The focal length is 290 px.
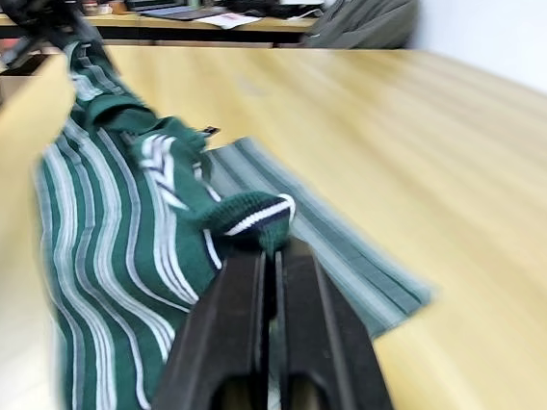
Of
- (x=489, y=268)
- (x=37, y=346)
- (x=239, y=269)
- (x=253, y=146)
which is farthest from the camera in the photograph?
(x=253, y=146)

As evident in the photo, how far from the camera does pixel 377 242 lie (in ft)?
0.890

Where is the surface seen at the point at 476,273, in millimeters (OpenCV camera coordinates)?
(174, 59, 250)

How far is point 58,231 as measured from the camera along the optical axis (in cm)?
23.8

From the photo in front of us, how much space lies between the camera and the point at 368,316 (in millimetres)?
207

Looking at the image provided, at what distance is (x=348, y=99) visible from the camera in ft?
1.912

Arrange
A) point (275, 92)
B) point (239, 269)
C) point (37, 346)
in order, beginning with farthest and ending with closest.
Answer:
point (275, 92)
point (37, 346)
point (239, 269)

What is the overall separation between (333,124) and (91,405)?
1.483ft

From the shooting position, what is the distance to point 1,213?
0.267 m

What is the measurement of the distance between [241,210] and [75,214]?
0.225 metres

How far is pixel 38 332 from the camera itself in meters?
0.188

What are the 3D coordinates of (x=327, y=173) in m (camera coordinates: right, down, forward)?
(0.067, -0.038, 0.362)

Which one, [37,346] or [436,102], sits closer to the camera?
[37,346]

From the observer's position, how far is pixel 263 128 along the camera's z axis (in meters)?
0.453

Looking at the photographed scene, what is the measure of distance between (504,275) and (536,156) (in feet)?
1.000

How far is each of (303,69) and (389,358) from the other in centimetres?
68.3

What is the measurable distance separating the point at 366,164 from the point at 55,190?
0.351m

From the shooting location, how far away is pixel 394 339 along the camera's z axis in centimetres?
19.7

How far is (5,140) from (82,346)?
0.339 metres

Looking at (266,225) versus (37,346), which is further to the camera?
(37,346)

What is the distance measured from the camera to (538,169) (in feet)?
1.341

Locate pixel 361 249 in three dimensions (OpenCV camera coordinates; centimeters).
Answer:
(7.9, 4.0, 26.0)

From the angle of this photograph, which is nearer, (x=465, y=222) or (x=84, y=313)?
(x=84, y=313)
